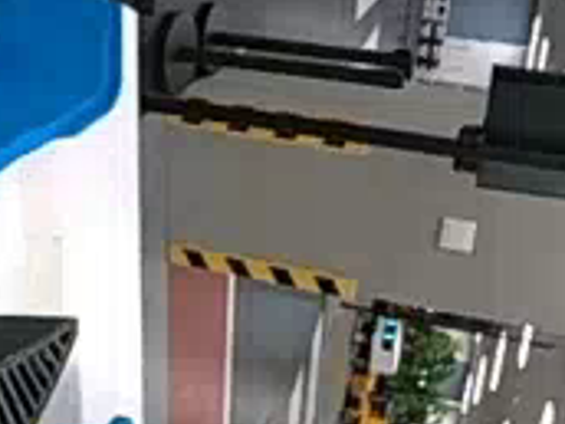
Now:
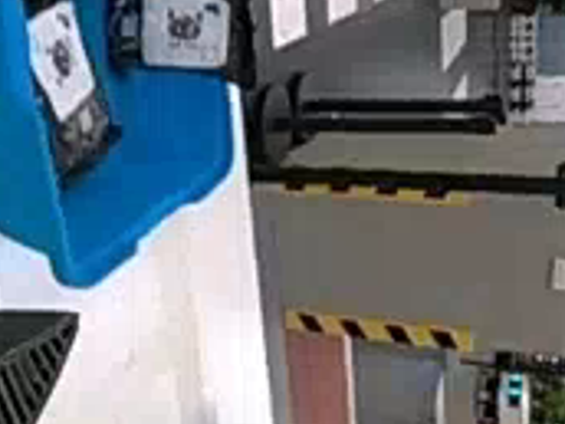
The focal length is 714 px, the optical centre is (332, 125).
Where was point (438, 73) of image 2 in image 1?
[351, 21]
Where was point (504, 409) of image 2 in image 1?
[377, 351]
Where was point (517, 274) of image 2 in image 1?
[406, 229]
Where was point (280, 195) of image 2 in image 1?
[176, 127]
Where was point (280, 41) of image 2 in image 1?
out of view
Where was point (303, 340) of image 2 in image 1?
[187, 275]
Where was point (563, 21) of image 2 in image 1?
out of view
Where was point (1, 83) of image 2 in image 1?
out of view
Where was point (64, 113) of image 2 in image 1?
out of view
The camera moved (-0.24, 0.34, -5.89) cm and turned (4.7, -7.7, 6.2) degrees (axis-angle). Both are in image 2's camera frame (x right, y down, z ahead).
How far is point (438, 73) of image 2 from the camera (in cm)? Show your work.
In image 1: (351, 21)
Lens distortion: small
With the camera's turn undone = (351, 21) rotated by (-4.7, 7.7, -6.2) degrees = (439, 73)
Shift in x = 439 - 438 = 1 px, too small to triangulate
Depth: about 691.1 cm
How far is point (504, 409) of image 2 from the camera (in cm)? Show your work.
In image 1: (377, 351)
Lens distortion: small
With the camera's turn undone = (377, 351) rotated by (-4.7, 7.7, -6.2) degrees = (506, 411)
Shift in x = 506 - 504 = 2 px, too small to triangulate
Depth: about 916.4 cm
